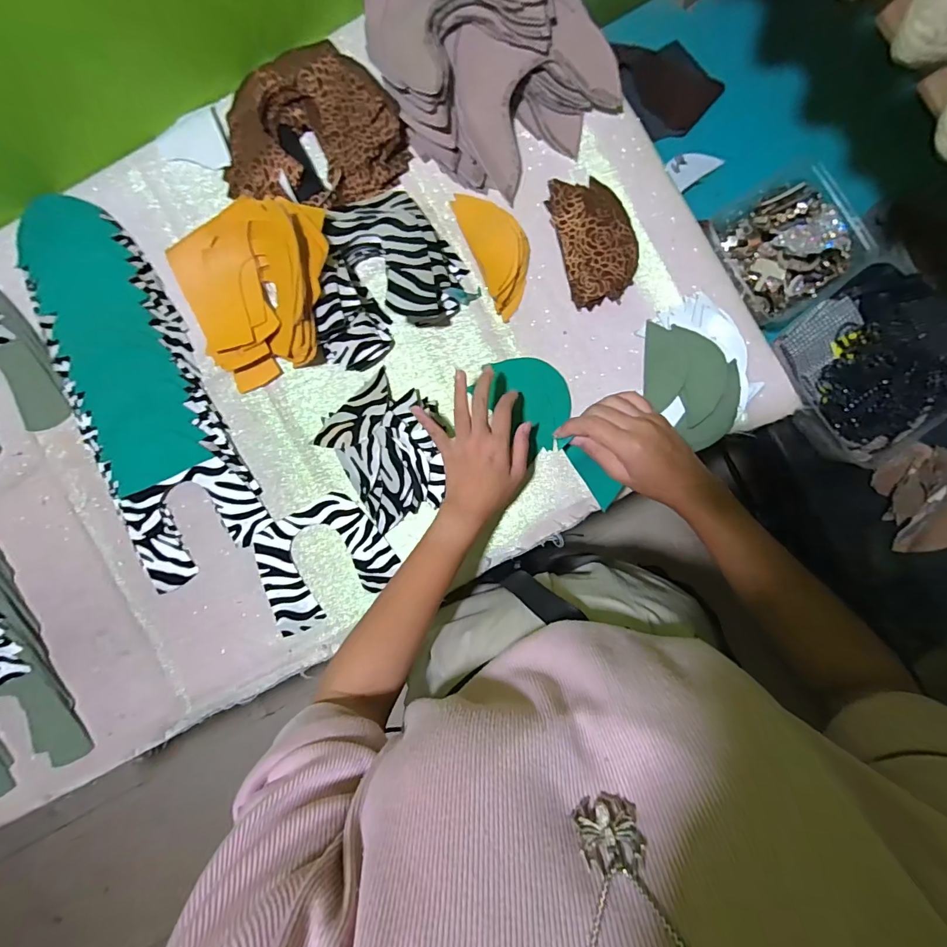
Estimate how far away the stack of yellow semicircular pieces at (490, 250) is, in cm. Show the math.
Edge pixels: (456, 194), (511, 317)
Physical span: about 14.8 cm
Apparent span = sqrt((511 - 456)^2 + (317 - 194)^2) = 135 px
Focal length: about 450 px
Depth = focal length * physical span / apparent span = 450 * 14.8 / 135 = 49.3 cm
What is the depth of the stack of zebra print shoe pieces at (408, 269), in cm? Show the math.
Edge pixels: (320, 353), (468, 269)
Physical span: about 18.5 cm
Apparent span = sqrt((468 - 320)^2 + (353 - 269)^2) = 170 px
Depth = focal length * physical span / apparent span = 450 * 18.5 / 170 = 49.0 cm
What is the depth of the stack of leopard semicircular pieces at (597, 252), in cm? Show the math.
Edge pixels: (553, 179), (590, 310)
Physical span: about 15.1 cm
Apparent span = sqrt((590 - 553)^2 + (310 - 179)^2) = 136 px
Depth = focal length * physical span / apparent span = 450 * 15.1 / 136 = 50.0 cm
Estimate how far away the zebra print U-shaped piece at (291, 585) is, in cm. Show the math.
Edge pixels: (266, 596), (383, 534)
Physical span: about 15.0 cm
Apparent span = sqrt((383 - 266)^2 + (596 - 534)^2) = 132 px
Depth = focal length * physical span / apparent span = 450 * 15.0 / 132 = 51.1 cm
